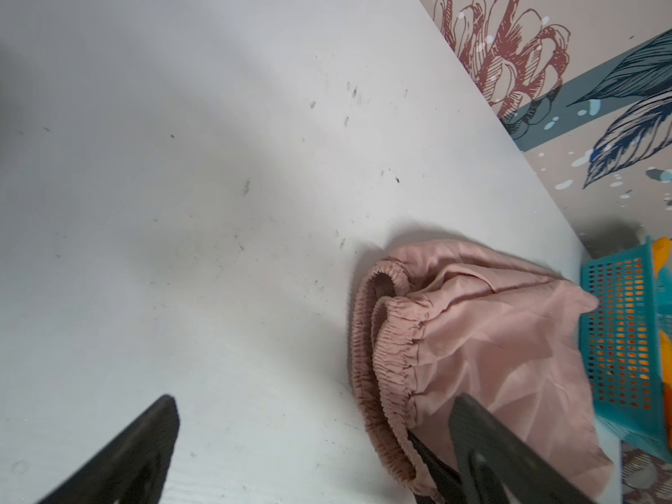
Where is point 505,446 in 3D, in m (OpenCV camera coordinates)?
(0.040, 0.043, 0.072)

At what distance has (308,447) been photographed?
22.2cm

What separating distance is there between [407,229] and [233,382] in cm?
22.6

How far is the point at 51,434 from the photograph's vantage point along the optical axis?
0.443 ft

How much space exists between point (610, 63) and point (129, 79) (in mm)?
584

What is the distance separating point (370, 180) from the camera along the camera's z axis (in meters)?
0.296

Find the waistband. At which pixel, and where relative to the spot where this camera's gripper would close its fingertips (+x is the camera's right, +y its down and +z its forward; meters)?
[387,349], offset (0.048, 0.023, 0.137)

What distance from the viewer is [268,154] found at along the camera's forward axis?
22.8 cm

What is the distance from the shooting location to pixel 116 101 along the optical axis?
0.166 meters

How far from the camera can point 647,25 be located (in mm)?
378

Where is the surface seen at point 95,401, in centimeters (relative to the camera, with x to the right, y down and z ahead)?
(-13.2, 7.7, 14.7)

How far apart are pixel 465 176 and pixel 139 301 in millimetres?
414

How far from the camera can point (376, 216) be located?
29.6cm

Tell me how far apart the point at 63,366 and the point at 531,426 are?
406 millimetres

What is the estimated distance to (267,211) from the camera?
222 millimetres

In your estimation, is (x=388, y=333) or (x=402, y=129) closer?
(x=388, y=333)

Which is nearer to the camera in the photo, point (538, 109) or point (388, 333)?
point (388, 333)

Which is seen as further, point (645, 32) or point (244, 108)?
point (645, 32)
